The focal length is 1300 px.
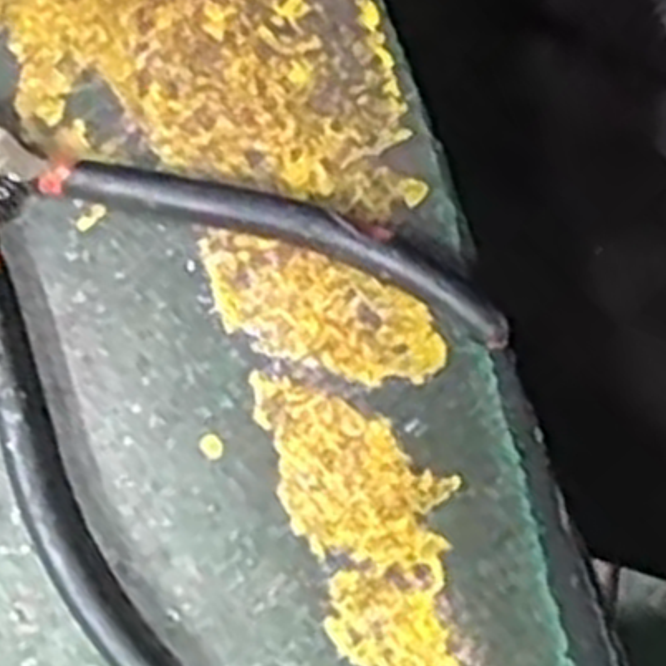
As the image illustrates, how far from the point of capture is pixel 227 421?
285mm

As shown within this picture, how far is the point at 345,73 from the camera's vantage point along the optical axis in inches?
11.70

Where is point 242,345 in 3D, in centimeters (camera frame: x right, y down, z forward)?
(-2.0, 0.3, 28.7)

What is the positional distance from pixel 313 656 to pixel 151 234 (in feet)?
0.323

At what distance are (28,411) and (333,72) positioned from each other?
10.3 cm

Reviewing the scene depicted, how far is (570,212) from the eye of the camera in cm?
37.4

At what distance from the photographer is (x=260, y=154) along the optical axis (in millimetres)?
294

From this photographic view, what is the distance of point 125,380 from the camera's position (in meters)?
0.285

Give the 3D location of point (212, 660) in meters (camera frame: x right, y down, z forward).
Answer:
(-0.025, 0.069, 0.276)

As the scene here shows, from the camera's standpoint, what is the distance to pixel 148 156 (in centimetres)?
29.3

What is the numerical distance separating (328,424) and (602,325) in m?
0.113

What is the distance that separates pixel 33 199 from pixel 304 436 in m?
0.080

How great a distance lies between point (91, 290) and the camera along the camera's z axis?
0.944ft

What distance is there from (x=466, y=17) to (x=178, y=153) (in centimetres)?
17.2

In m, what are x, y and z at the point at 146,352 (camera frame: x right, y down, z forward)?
(-0.041, 0.004, 0.286)

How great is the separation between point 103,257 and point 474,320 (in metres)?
0.084

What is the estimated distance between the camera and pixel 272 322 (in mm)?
287

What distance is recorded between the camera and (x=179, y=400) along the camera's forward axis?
0.285 meters
